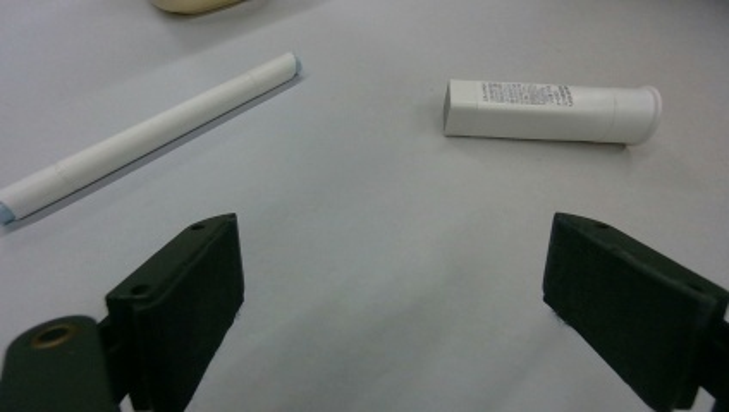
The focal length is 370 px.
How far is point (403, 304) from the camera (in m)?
0.133
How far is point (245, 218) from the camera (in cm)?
15.3
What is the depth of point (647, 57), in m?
0.225
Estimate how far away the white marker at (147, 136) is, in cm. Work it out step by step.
Actual size ≈ 1.3 cm
Edge pixels: (141, 124), (154, 150)
Apparent size = sqrt((154 - 141)^2 + (150 - 124)^2) = 29 px
Depth = focal length * actual size / apparent size = 370 * 1.3 / 29 = 16.6 cm
